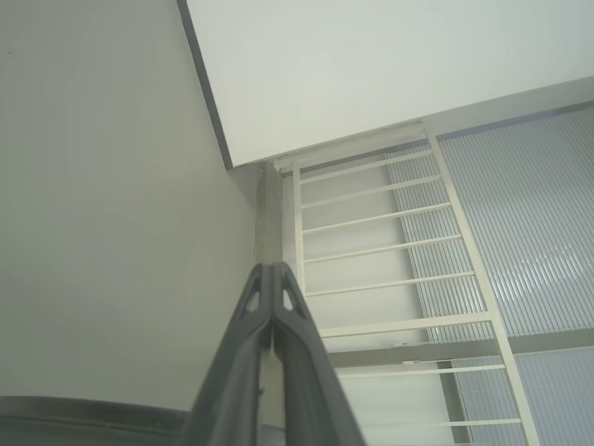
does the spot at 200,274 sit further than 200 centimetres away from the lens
No
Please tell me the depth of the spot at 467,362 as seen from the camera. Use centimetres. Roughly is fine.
Approx. 111 centimetres
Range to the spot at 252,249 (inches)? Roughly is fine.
Approx. 57 inches
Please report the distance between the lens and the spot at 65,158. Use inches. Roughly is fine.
Approx. 25 inches
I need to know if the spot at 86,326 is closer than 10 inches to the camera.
No
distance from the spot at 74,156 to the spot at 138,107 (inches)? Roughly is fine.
Approx. 13 inches
